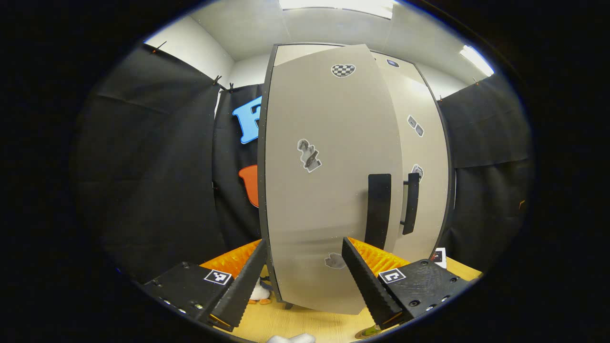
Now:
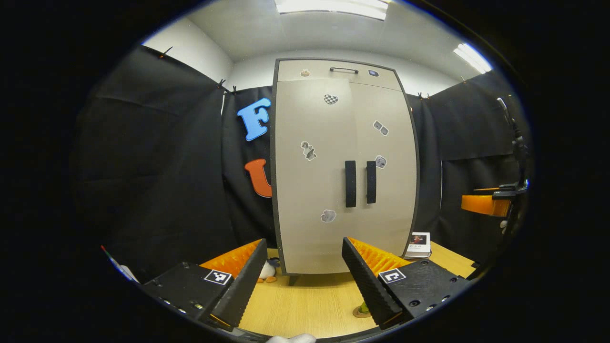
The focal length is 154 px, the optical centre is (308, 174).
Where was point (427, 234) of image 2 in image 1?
[442, 250]
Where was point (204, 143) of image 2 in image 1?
[193, 145]
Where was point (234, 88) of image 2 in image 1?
[231, 86]
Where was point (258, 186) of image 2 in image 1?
[252, 196]
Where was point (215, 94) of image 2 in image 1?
[210, 91]
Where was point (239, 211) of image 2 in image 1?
[232, 223]
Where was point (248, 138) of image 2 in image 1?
[243, 140]
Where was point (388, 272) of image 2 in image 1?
on the gripper
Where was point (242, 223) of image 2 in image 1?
[235, 236]
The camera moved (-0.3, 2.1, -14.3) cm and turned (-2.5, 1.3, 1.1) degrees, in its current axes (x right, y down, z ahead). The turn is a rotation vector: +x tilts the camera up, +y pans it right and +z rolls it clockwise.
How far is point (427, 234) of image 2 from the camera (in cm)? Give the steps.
Same point in image 1: (442, 250)
Lens distortion: too large to triangulate
Depth ≈ 58.7 cm
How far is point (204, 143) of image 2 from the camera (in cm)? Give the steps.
Same point in image 1: (193, 145)
Lens distortion: too large to triangulate
Depth ≈ 74.8 cm
